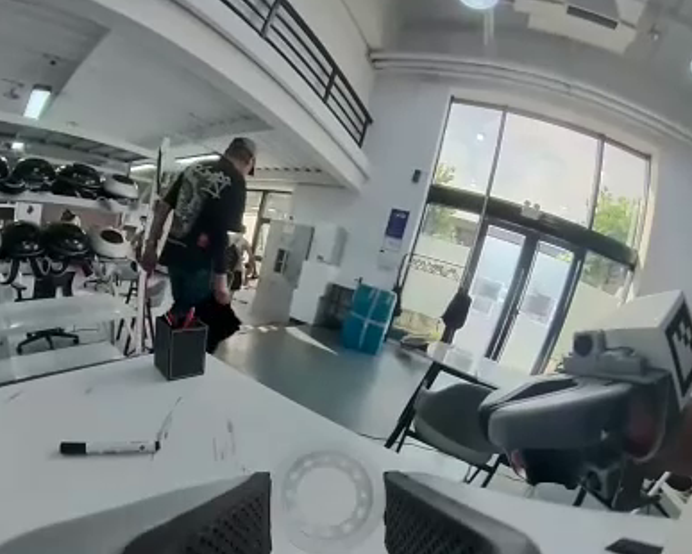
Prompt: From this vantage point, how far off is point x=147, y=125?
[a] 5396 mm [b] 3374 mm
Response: [b]

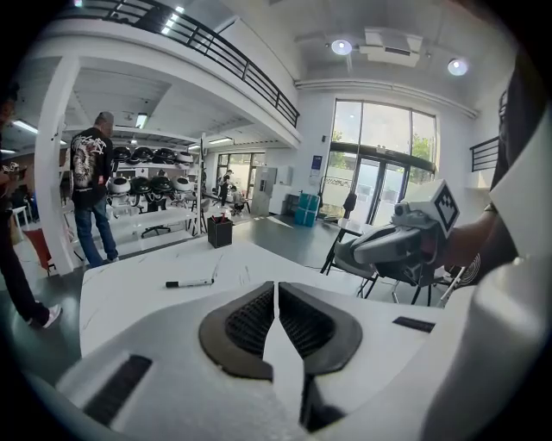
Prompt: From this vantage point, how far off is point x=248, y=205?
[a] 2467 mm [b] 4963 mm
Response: [b]

